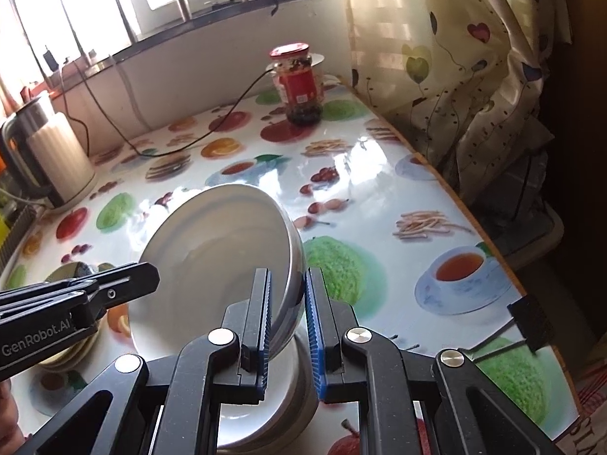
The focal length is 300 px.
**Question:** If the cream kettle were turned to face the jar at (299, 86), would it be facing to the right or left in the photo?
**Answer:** right

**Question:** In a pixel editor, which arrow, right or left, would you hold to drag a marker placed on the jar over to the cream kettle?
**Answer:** left

